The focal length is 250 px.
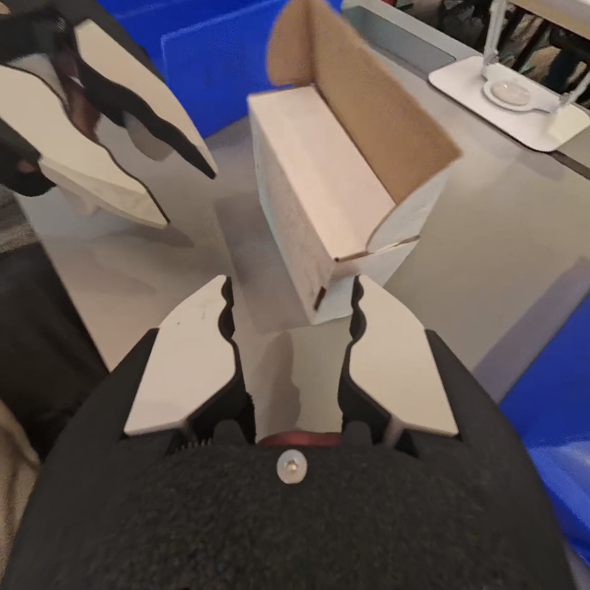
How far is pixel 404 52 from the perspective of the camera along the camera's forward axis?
449 millimetres

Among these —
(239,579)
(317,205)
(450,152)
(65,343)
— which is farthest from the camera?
(65,343)

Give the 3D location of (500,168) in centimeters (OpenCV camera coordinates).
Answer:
(27.5, -16.9, 33.1)

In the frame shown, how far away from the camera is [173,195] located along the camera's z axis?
10.61 inches

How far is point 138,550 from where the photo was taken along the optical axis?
39mm

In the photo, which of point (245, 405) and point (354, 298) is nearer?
point (354, 298)

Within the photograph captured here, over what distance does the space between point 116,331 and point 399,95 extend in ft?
0.801

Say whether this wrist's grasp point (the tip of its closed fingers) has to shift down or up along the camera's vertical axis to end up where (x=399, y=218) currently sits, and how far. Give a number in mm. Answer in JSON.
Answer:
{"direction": "up", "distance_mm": 26}

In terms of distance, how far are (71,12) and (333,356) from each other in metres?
0.262

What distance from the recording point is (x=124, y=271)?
22.7cm

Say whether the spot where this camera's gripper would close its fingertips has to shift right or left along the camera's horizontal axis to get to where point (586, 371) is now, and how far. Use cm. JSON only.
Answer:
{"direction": "right", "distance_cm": 18.2}

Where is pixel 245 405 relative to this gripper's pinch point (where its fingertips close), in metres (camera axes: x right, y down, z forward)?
(-0.036, 0.094, 0.044)

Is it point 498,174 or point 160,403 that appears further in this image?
point 498,174

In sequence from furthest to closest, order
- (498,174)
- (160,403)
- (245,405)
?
(498,174), (245,405), (160,403)

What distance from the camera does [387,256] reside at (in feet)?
0.461

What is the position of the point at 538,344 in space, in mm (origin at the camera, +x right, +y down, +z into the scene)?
(224, 46, 228)

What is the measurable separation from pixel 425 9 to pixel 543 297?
338.0 cm

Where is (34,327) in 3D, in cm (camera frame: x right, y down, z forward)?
(-27.5, 3.4, 26.1)

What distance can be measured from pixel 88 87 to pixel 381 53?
1.689 feet

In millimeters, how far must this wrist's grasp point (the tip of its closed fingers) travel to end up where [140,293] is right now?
156

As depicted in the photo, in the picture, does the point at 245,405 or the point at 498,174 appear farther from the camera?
the point at 498,174

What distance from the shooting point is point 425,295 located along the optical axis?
0.241 m

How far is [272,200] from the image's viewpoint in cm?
19.4

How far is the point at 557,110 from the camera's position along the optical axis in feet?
1.275

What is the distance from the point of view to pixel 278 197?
0.573ft

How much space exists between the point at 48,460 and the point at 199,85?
1.096ft

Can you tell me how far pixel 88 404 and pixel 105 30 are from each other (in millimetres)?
197
